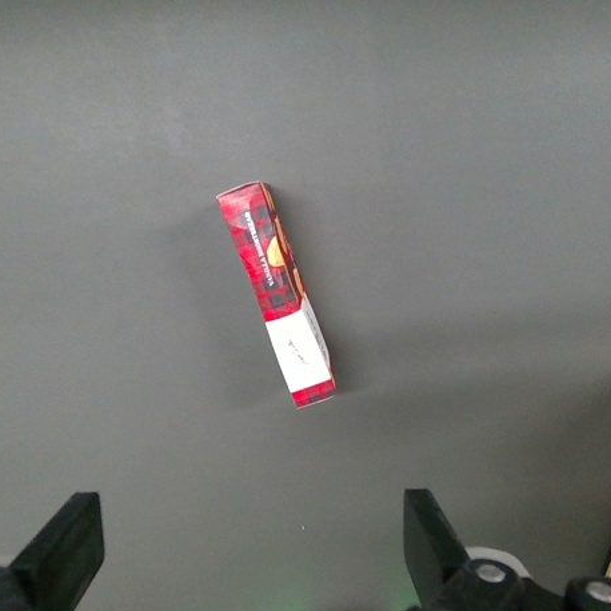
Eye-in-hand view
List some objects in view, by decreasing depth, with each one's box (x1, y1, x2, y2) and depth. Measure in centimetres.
- white panel: [265, 296, 331, 392]; 48.6 cm
- red and white box: [217, 181, 336, 407]; 46.3 cm

